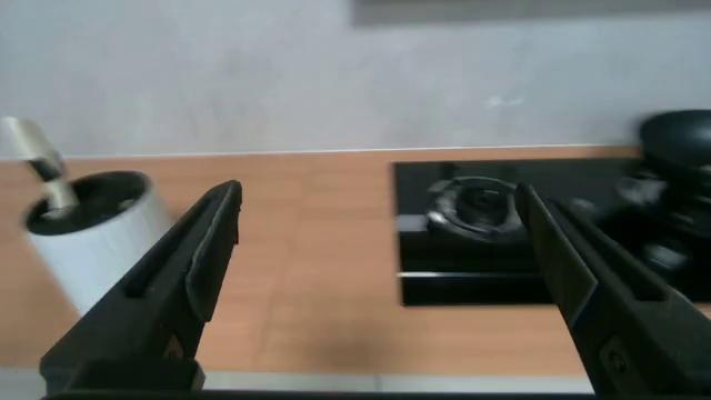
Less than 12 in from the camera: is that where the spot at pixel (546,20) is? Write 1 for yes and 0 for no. 0
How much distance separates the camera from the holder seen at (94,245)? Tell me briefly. Depth: 15.8 in.
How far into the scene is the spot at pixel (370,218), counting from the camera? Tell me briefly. It's 27.5 in away.
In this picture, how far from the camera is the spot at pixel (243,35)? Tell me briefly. Estimated at 30.6 in.
